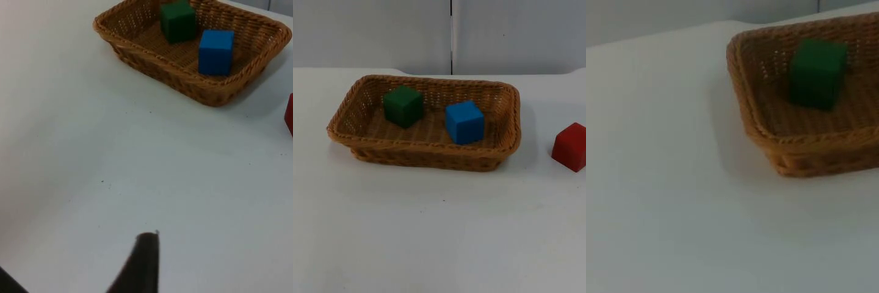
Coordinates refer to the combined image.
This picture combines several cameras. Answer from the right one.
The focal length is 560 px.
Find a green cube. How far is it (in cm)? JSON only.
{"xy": [817, 71], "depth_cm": 56.4}
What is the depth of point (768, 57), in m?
0.618
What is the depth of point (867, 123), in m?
0.585
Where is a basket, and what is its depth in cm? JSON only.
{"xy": [764, 136], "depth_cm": 49.6}
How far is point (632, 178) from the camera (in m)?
0.566
